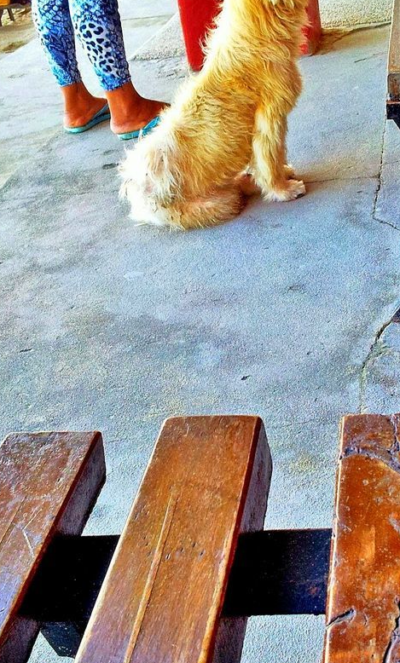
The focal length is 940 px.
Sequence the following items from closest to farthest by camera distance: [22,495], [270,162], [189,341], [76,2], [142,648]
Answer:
[142,648] < [22,495] < [189,341] < [270,162] < [76,2]

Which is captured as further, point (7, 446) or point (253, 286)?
point (253, 286)

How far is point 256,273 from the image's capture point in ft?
10.6

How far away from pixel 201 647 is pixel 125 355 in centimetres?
192

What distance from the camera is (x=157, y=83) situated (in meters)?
5.22

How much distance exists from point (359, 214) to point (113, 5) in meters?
1.69

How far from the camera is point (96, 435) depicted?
4.63 ft

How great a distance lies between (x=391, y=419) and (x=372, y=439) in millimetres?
48

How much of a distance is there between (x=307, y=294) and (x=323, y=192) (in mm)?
777

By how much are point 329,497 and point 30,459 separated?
3.26 feet

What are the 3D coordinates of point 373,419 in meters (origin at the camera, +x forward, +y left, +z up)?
(1.27, -0.24, -0.12)

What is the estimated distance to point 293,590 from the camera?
116cm

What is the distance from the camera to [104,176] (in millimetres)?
4269

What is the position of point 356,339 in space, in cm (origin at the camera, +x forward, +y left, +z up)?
(271, -46, -2)

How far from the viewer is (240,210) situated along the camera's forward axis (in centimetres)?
370

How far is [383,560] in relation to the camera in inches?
42.0

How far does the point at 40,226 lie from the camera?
3.93m

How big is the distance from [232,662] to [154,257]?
2.43m

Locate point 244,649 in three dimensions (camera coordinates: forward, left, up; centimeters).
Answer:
(185, -9, -62)

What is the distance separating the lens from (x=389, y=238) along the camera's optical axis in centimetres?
322

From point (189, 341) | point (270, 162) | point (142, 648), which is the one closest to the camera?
point (142, 648)

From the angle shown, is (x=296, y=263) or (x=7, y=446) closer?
(x=7, y=446)

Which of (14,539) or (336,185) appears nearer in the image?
(14,539)
